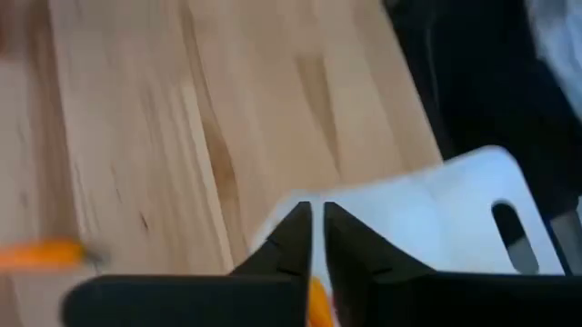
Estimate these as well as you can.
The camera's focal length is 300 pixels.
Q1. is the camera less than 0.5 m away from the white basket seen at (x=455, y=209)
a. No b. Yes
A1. b

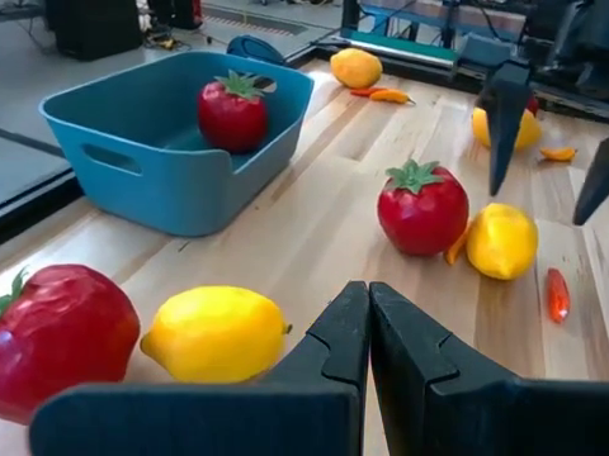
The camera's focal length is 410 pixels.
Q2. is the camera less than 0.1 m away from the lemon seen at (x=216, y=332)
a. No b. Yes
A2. a

